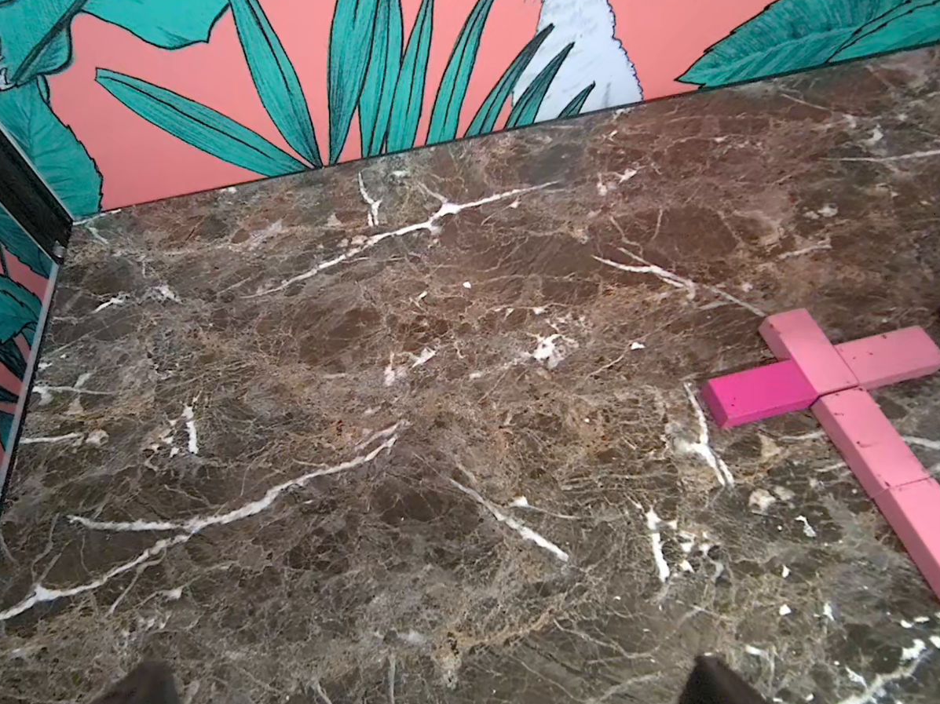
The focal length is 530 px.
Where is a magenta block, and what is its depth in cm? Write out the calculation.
Location: (772, 390)
Endpoints: (708, 406), (809, 381)
Span in pixels = sqrt((809 - 708)^2 + (406 - 381)^2) = 104 px
Actual span: about 6.6 cm
Distance = focal length * actual span / span in pixels = 530 * 6.6 / 104 = 33.6 cm
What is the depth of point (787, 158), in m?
0.46
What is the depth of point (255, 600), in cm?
31.8
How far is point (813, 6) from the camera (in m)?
0.51
